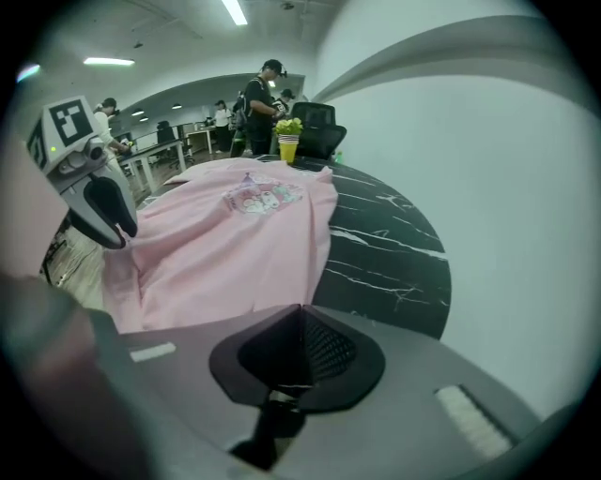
Prompt: depth of pixel <376, 120>
Report lengths in inches. Answer in a sentence.
Response: The depth is 33.9 inches.

Prompt: How far off is pixel <352, 300> from whoever took this picture, in inches? Answer in a sentence.
Response: It's 6.0 inches away.

Prompt: the depth at pixel <198, 245>, in inches? Answer in a sentence.
Response: It's about 6.8 inches away.

Prompt: Give me the depth of pixel <421, 231>. Report lengths in inches. Tell me briefly.
Response: Close to 11.0 inches.

Prompt: Pixel <292, 245> is how far from the camera, in inches? Answer in a sentence.
Response: It's 7.5 inches away.

